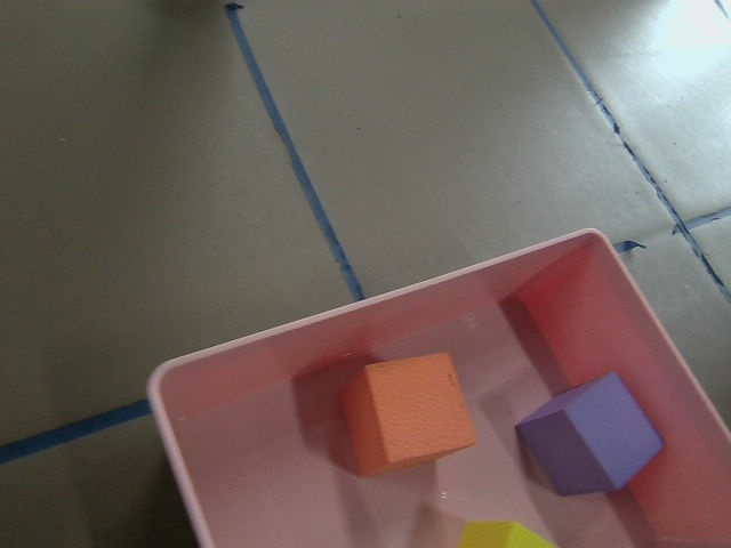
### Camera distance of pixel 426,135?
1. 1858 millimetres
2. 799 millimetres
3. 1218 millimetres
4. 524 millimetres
4

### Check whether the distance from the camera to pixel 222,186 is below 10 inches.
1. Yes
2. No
2

